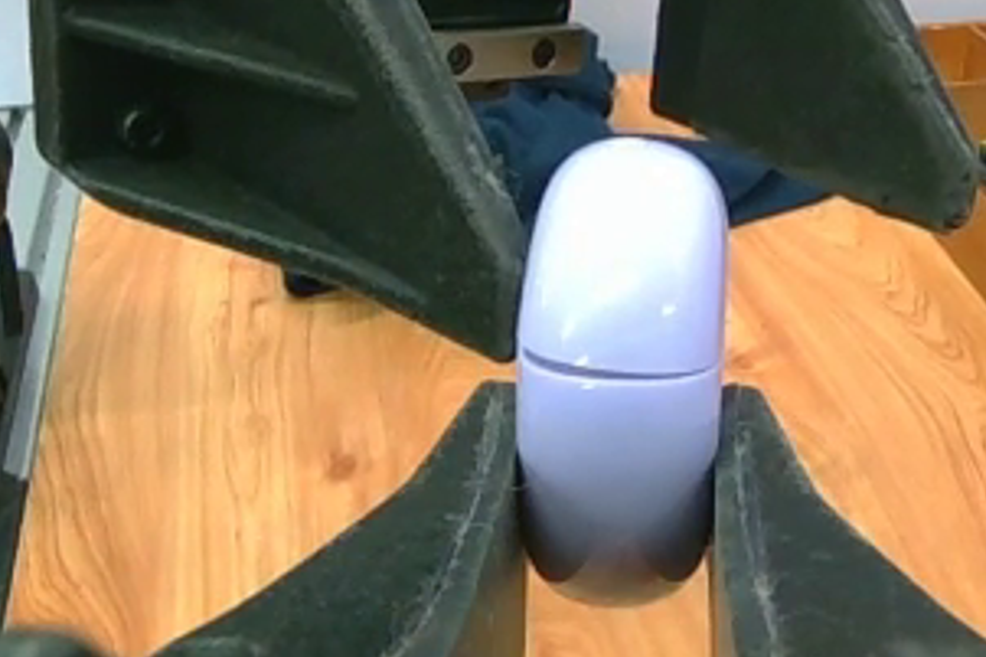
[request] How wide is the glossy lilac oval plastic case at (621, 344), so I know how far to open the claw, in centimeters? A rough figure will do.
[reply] Roughly 2cm.
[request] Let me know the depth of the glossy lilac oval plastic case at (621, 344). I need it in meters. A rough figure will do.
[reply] Depth: 0.12m.
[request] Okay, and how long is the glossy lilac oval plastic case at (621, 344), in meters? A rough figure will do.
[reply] It's 0.05m long.
